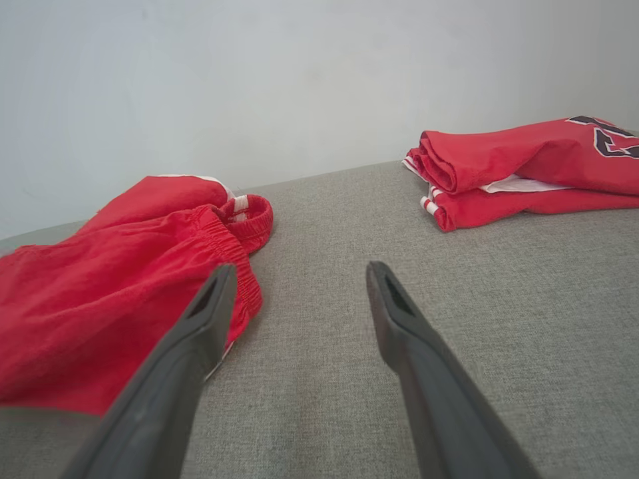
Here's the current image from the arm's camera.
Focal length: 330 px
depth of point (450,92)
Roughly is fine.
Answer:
499 mm
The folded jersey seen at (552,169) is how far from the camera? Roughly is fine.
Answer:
251 mm
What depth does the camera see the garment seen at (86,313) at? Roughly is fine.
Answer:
149 mm
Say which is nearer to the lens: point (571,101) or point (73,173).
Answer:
point (571,101)
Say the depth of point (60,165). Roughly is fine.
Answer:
588 mm
